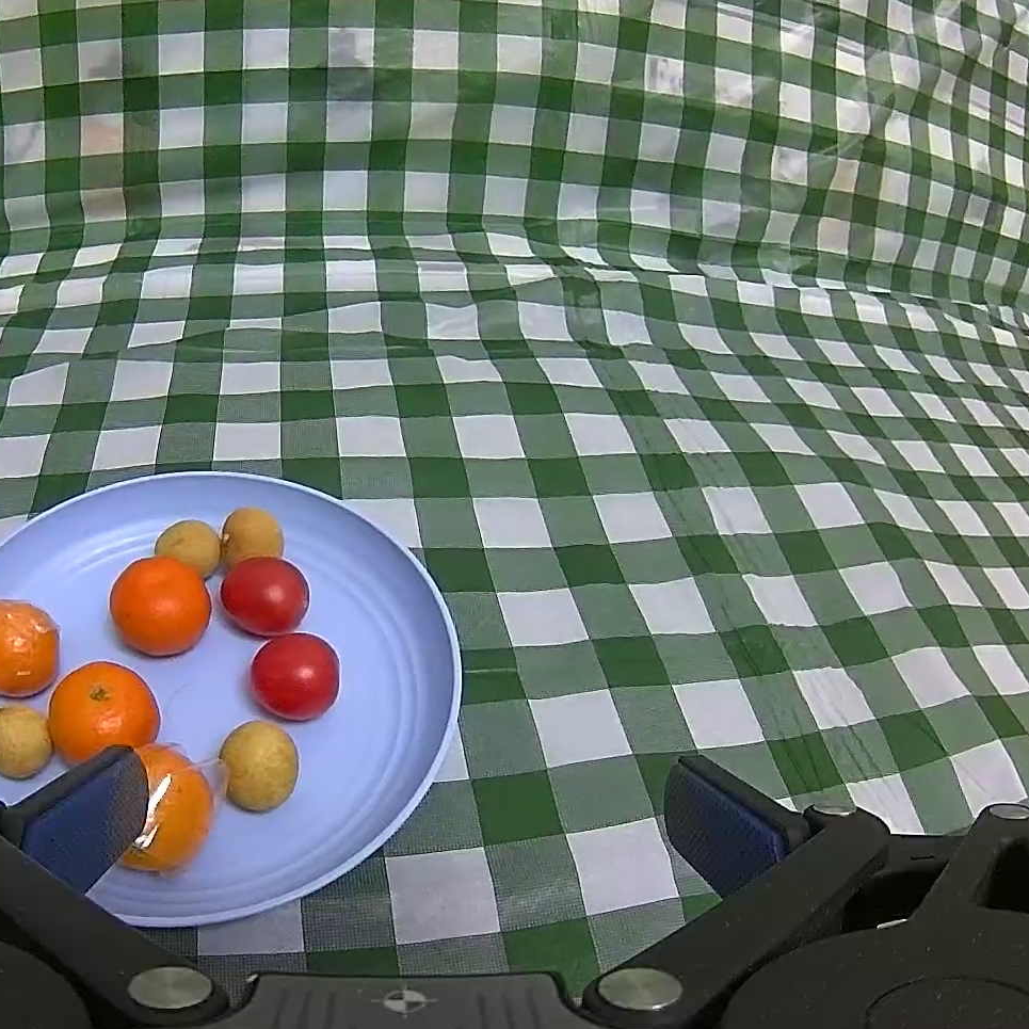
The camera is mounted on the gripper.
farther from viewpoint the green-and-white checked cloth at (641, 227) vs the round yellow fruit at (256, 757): The green-and-white checked cloth
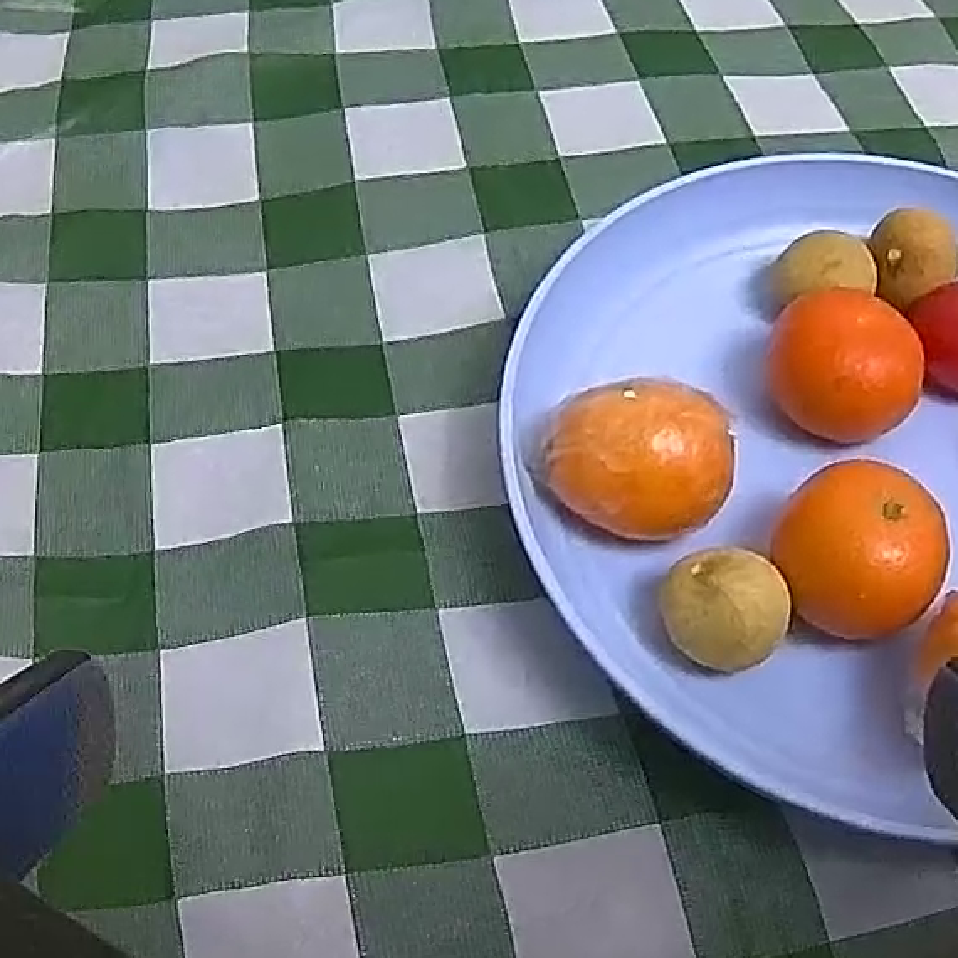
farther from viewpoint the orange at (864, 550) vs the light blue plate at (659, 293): The light blue plate
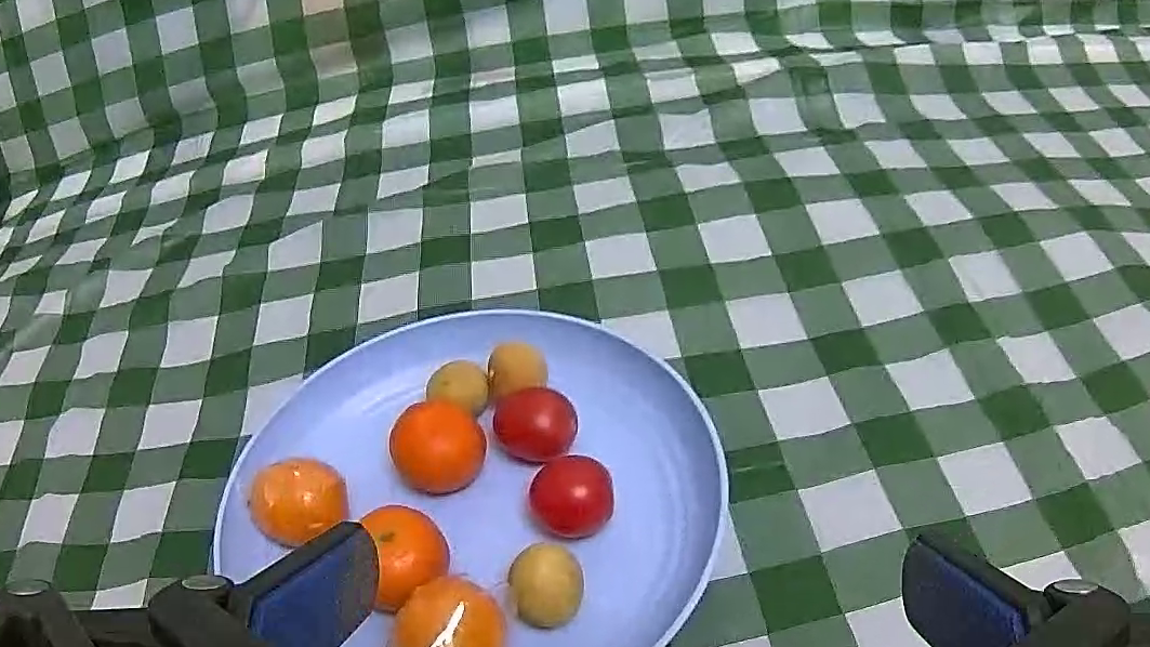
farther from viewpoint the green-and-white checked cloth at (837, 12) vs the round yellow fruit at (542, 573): The green-and-white checked cloth
